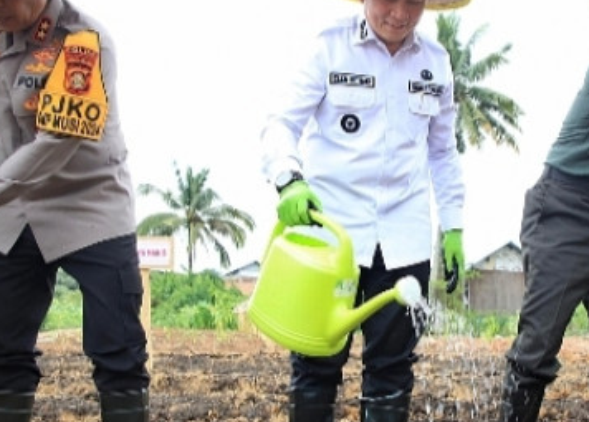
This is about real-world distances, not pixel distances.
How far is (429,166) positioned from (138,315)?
1.03 metres

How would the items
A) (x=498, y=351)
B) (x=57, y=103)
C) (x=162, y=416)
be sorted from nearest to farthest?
(x=57, y=103)
(x=162, y=416)
(x=498, y=351)

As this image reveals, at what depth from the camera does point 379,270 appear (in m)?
3.14

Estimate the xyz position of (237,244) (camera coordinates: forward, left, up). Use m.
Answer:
(44.35, 2.32, -1.36)

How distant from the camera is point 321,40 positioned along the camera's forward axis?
123 inches

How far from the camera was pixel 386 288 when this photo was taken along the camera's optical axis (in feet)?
10.3

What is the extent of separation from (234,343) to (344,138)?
33.7 ft

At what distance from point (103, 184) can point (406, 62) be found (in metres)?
0.95

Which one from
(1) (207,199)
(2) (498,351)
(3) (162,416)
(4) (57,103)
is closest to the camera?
(4) (57,103)

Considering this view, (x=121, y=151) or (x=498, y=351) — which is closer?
(x=121, y=151)

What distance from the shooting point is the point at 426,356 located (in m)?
9.39

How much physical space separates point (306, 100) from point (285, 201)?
1.47ft

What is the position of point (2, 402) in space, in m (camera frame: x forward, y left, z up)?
(3.07, 0.81, -0.54)

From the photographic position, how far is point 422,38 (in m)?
3.24

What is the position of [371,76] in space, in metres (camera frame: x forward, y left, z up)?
(3.15, -0.23, 0.39)

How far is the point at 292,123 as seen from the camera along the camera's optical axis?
313cm

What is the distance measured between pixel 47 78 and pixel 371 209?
0.96m

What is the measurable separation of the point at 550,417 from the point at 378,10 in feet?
7.20

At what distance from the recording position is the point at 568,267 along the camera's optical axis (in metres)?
3.06

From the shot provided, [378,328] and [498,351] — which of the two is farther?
[498,351]

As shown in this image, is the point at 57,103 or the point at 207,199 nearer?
the point at 57,103

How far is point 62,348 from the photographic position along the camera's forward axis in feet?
35.4

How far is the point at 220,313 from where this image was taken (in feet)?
54.3
